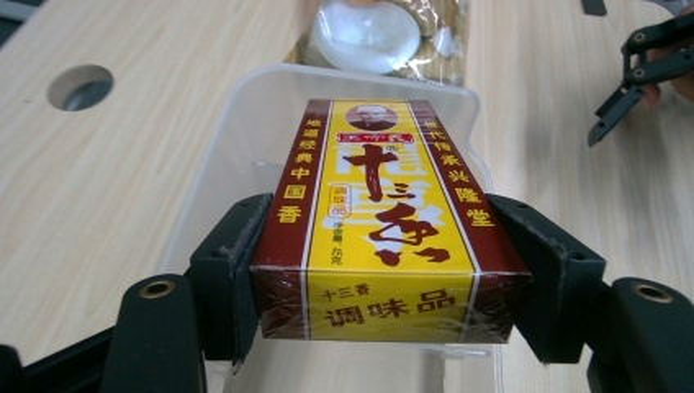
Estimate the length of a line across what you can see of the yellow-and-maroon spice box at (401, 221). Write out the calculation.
Physical size ≈ 5.5 cm
Opposite edges: (267, 221), (496, 221)
Size in the image = 496 - 267 = 229 px
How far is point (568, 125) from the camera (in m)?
0.29
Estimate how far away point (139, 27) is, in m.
0.32
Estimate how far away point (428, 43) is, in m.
0.29
